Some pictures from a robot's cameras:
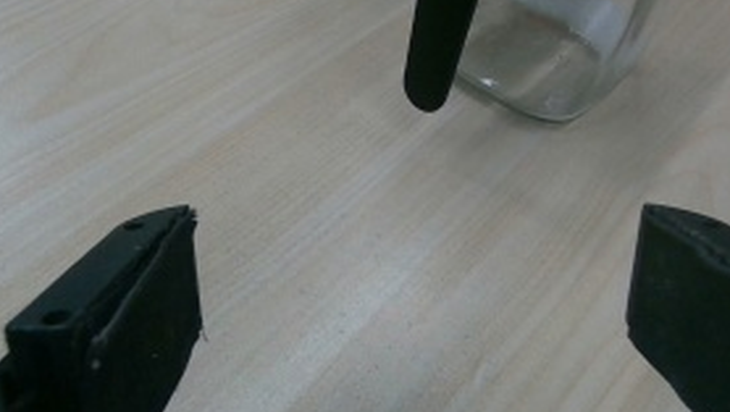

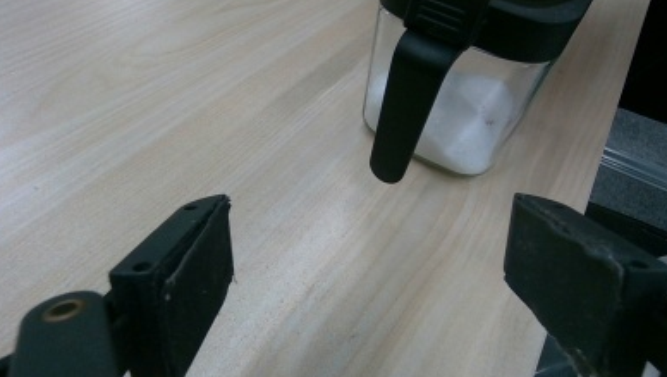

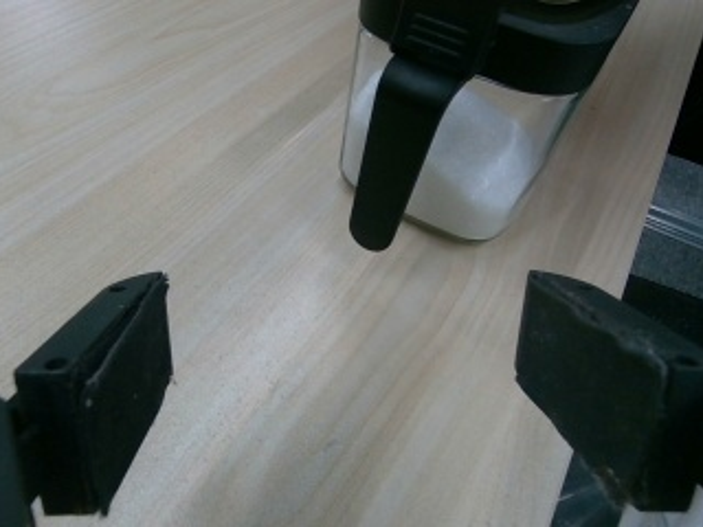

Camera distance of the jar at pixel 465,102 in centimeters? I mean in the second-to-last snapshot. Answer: I'd estimate 15.3 cm.
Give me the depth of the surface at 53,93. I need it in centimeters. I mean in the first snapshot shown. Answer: I'd say 19.9 cm.
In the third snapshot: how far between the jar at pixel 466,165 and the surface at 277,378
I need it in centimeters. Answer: My estimate is 9.3 cm.
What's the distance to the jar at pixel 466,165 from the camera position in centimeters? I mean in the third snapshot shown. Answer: About 16.4 cm from the camera.
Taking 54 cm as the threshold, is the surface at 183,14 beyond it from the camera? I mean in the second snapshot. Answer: no
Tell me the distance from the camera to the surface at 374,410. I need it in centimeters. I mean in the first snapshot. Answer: I'd estimate 14.0 cm.
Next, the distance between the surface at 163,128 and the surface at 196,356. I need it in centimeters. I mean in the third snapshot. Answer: It comes to 11.8 cm.
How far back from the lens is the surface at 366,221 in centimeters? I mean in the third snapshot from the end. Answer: I'd say 17.4 cm.
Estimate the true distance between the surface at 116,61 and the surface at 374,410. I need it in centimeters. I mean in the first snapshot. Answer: About 15.8 cm.
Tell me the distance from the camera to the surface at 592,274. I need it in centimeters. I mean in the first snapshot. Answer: Depth: 16.8 cm.
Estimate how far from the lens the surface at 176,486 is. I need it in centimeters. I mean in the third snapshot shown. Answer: Its depth is about 12.4 cm.
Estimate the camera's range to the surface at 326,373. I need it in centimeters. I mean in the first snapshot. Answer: It's about 14.5 cm away.
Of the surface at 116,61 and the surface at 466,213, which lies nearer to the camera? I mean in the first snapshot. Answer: The surface at 466,213 is in front.
